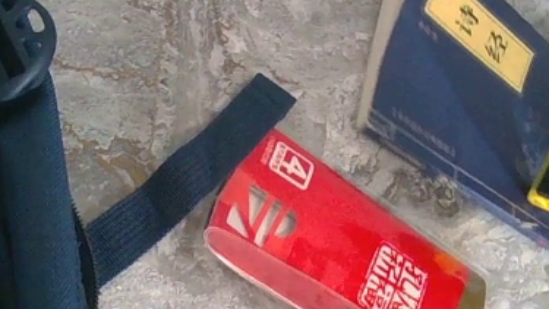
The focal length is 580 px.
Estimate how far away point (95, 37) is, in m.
0.25
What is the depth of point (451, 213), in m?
0.33
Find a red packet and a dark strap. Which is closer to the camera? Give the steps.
Red packet: at (290, 226), depth ~ 26.9 cm
Dark strap: at (128, 230), depth ~ 23.6 cm
Compare the depths: 23.6 < 26.9
Closer to the camera: dark strap
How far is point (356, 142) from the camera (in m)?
0.31
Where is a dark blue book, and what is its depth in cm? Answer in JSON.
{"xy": [469, 94], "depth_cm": 34.2}
